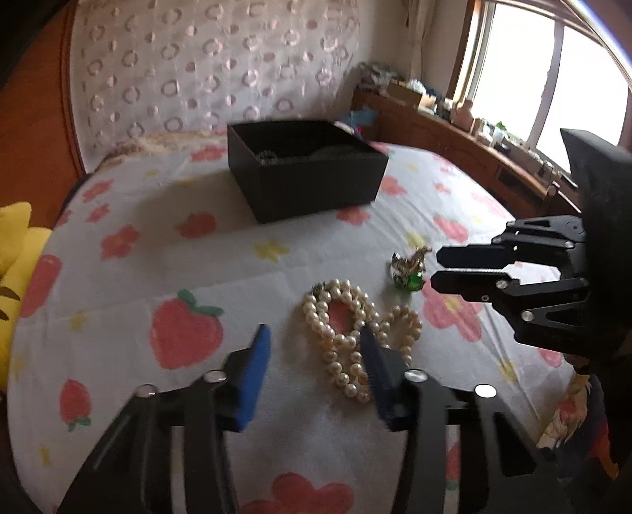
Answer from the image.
Does the camera see the spot at (408, 154) from a shorter distance than the spot at (137, 120)? Answer yes or no. -> Yes.
Does the camera see the spot at (258, 344) from a shorter distance than the spot at (341, 265)? Answer yes or no. -> Yes.
Does the camera see the spot at (401, 433) from a shorter distance than the spot at (236, 80)? Answer yes or no. -> Yes.
Depth estimate for the spot at (305, 413), please. Use a full sentence. -> The camera is separated from the spot at (305, 413) by 109 millimeters.
Roughly how far is the spot at (236, 80) from the spot at (401, 433) in the actual scene? Use a full sentence. -> The spot at (236, 80) and the spot at (401, 433) sit about 2125 millimeters from each other.
